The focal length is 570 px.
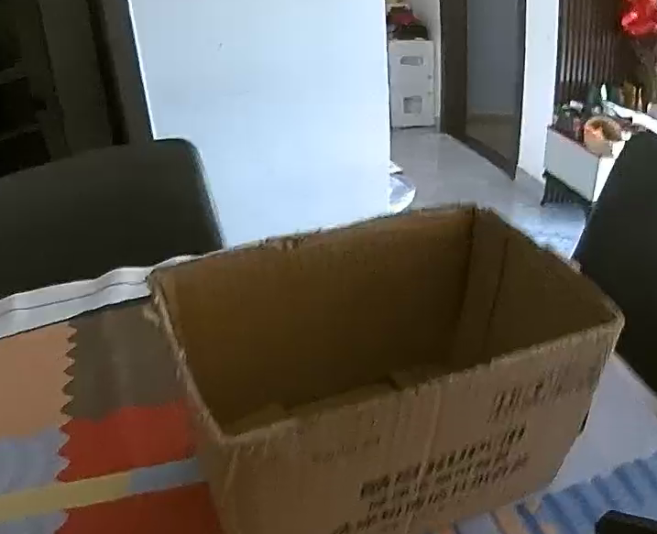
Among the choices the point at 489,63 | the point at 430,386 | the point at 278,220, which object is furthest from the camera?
the point at 489,63

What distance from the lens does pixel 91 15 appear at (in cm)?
122.0

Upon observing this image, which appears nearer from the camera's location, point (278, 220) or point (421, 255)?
point (421, 255)

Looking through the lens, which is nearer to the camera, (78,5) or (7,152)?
(78,5)

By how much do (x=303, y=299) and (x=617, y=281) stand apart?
62.6 centimetres

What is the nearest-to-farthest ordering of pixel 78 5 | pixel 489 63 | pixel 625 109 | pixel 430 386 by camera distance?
pixel 430 386 → pixel 78 5 → pixel 625 109 → pixel 489 63

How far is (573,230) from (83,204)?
224.0 centimetres

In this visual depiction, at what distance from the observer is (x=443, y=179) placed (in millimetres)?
2894

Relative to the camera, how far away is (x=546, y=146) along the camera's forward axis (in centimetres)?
245.8

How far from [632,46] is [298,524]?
2818 millimetres

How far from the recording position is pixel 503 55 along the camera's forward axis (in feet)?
10.520

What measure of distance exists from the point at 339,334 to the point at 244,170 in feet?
3.604

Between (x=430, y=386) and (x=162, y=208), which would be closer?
(x=430, y=386)

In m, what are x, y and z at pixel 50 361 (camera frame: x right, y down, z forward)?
(-0.273, 0.084, 0.503)

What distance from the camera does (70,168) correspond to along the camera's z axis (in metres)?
0.717

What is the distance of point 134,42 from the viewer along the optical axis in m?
1.192

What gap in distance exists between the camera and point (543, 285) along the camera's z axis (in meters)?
0.349

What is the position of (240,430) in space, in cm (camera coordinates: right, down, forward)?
(-6.4, 11.8, 39.4)

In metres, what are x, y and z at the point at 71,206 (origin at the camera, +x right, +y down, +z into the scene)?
(-0.344, -0.096, 0.716)

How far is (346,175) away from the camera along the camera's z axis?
5.009 feet

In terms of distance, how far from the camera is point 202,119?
1.337m

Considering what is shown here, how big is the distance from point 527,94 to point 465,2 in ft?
3.517

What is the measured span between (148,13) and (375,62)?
563 mm
